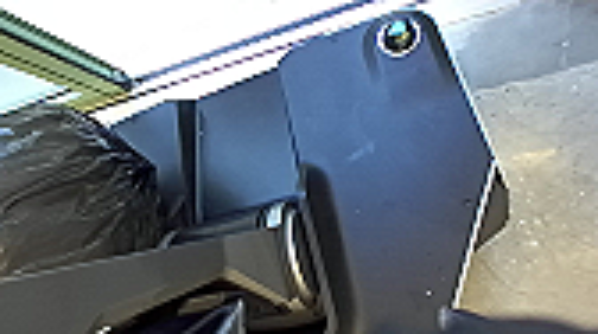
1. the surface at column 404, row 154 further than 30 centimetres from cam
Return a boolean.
True
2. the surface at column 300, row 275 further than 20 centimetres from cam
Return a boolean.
True
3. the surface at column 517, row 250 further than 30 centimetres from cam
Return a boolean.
True
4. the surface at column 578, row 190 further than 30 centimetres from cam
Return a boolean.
True
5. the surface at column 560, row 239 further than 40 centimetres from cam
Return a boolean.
True
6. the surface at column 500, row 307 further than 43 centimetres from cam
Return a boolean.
True
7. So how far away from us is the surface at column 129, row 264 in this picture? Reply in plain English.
17.6 centimetres from the camera.
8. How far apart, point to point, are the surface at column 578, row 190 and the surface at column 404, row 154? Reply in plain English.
Estimated: 42.7 centimetres.
